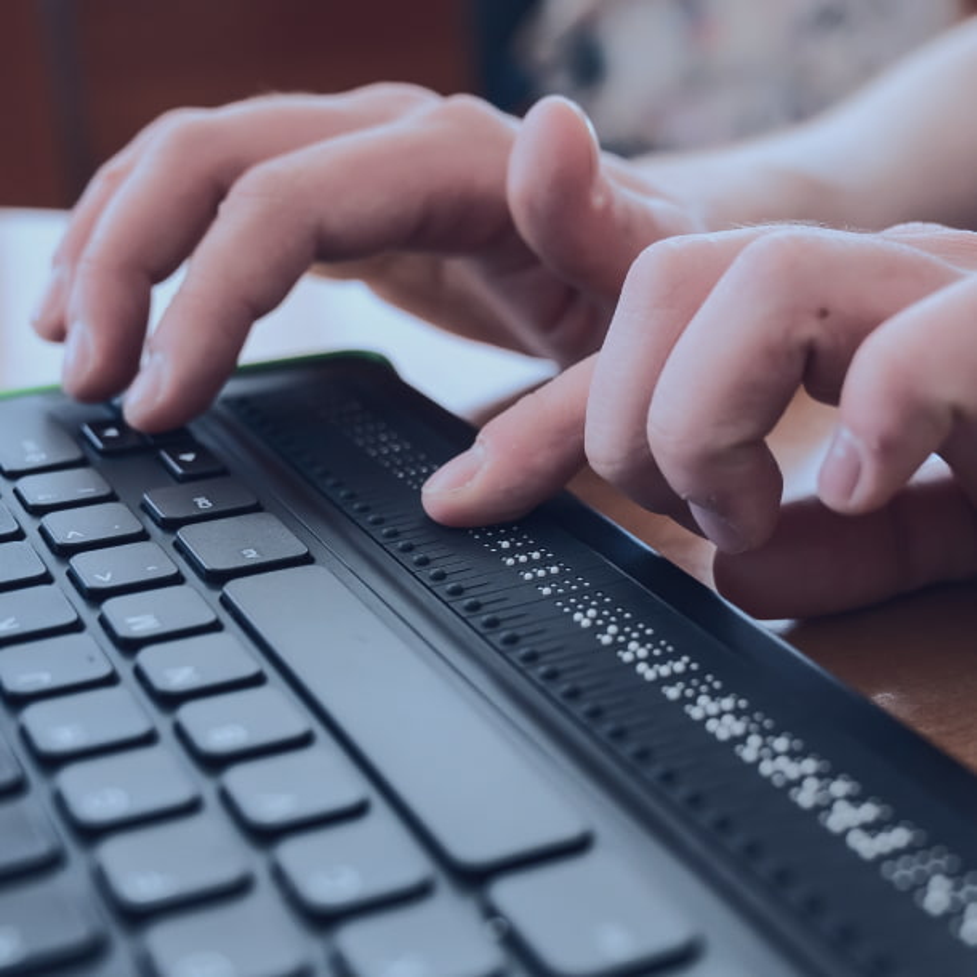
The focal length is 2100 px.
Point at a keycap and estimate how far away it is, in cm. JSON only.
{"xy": [407, 723], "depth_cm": 24.7}
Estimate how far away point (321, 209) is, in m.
0.360
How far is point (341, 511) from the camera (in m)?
0.297
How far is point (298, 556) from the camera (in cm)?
28.2
